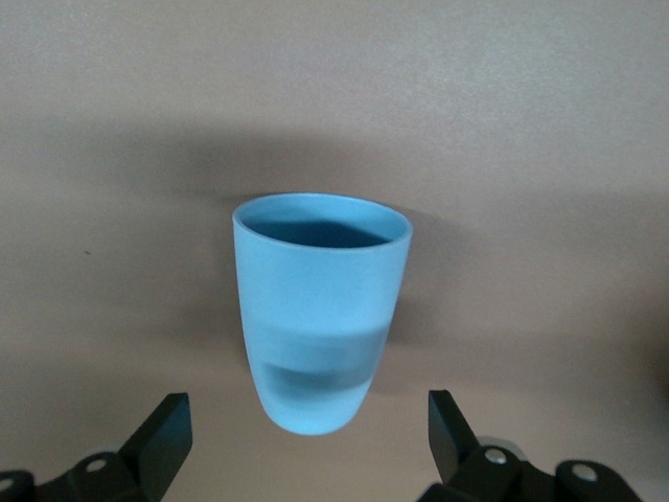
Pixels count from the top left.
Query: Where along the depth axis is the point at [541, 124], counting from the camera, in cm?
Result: The camera is 19.6 cm from the point at [541, 124].
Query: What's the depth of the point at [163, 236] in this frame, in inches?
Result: Approximately 8.8 in.
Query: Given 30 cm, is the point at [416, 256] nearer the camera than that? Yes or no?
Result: yes
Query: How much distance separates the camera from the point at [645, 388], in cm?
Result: I'd estimate 24.1 cm.
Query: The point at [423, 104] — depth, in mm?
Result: Roughly 196 mm.
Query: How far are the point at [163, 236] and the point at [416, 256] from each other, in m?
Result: My estimate is 0.140 m.
